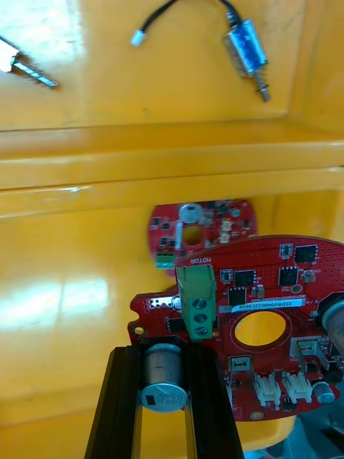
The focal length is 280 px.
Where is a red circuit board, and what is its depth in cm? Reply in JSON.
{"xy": [166, 228], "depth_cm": 23.1}
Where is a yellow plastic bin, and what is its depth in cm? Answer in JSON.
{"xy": [79, 183], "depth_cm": 14.3}
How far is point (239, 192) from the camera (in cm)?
16.1
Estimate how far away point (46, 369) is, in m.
0.284
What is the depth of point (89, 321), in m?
0.266
